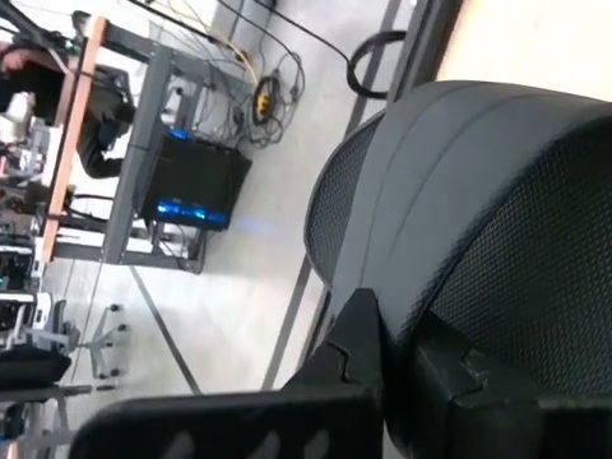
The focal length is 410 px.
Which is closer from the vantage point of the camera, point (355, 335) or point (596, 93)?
point (355, 335)

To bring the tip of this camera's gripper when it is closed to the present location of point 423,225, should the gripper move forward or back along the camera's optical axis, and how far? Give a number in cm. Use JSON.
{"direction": "back", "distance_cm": 2.2}

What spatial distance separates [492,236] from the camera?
12.8 cm

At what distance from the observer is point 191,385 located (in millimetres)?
2623

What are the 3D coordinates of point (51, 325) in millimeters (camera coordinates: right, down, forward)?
(-2243, 858, 3887)

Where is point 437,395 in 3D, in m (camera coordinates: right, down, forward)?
(0.021, 0.026, 0.063)

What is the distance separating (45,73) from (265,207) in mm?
1819

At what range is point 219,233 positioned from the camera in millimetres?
2675

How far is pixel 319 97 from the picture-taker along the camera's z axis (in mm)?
2036

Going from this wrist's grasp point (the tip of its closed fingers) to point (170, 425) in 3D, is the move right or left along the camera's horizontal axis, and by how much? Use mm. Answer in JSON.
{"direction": "left", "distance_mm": 33}

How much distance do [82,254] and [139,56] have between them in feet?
3.793

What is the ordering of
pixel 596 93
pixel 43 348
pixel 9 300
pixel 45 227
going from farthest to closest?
pixel 9 300, pixel 43 348, pixel 45 227, pixel 596 93

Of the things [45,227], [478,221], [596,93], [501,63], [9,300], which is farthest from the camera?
[9,300]

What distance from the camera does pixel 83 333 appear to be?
4.568m

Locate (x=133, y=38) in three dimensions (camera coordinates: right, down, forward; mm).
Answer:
(-900, -1003, 2274)

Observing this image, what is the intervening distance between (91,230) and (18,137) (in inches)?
26.65

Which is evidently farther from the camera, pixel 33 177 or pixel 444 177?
pixel 33 177

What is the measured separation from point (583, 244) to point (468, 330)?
0.045m

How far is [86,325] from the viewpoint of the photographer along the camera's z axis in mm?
4675

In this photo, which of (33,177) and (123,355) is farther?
(123,355)

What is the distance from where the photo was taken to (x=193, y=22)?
2788mm

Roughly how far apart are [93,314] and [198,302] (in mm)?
2539

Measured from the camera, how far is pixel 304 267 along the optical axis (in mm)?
1906

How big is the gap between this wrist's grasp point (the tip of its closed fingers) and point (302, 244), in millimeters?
1837

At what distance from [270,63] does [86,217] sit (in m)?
1.477

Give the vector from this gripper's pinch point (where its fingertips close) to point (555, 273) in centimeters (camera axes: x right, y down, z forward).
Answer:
(5.7, -0.6, 1.5)

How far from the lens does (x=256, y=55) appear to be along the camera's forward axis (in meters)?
2.665
